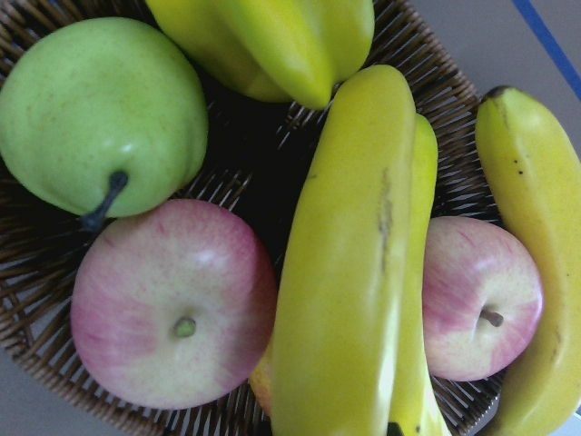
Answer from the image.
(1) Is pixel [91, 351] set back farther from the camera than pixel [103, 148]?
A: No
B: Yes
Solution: B
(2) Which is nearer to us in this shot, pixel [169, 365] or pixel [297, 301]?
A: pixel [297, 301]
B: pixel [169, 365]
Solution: A
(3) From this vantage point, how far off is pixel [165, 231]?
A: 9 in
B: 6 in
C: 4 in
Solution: B
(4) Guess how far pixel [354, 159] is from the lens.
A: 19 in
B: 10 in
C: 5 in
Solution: C
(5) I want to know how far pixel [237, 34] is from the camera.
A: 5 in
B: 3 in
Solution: A
